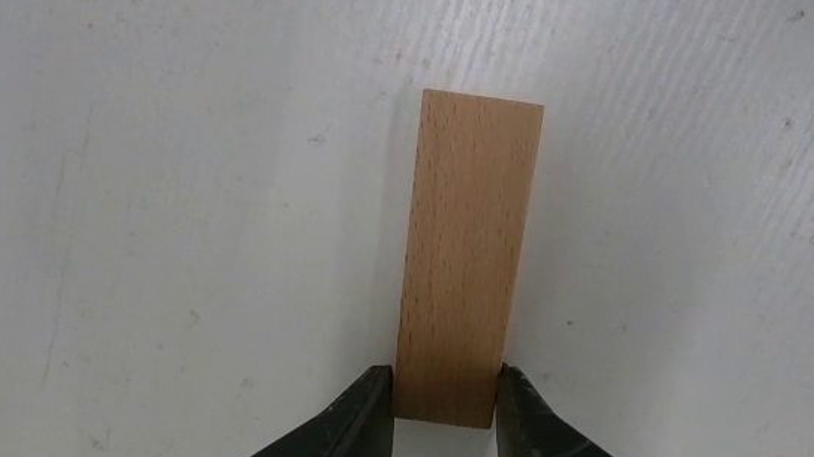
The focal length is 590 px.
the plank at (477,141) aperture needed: 24 mm
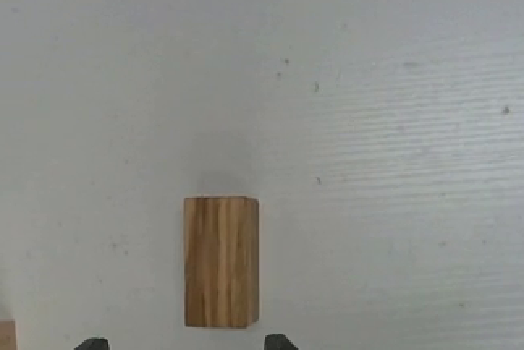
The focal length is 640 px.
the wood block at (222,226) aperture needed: 34 mm
